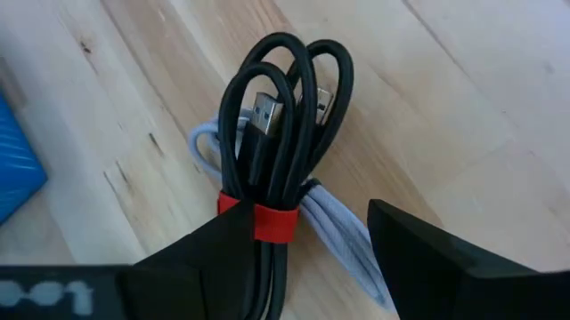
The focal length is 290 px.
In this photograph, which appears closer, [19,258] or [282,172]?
[282,172]

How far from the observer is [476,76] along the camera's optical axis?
0.12 m

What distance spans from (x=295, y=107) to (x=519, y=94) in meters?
0.09

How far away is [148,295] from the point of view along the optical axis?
3.8 centimetres

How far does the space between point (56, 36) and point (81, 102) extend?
48 millimetres

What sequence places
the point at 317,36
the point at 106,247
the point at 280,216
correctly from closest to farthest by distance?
the point at 280,216 → the point at 317,36 → the point at 106,247

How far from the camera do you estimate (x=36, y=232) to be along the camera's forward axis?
17.7 cm

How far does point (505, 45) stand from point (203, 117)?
0.466 ft

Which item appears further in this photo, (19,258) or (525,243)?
(19,258)

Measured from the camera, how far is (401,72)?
0.13m

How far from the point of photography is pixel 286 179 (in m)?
0.11

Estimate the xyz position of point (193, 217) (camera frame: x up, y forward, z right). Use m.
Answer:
(-0.029, 0.152, -0.049)

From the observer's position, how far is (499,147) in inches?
4.69

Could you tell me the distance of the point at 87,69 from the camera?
17.1 centimetres

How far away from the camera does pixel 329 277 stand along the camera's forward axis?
0.439 ft

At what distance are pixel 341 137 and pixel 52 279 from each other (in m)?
0.12

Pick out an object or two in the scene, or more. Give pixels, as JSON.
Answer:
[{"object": "red band", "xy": [265, 221]}]

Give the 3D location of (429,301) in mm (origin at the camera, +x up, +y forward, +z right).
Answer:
(-34, 71, 35)
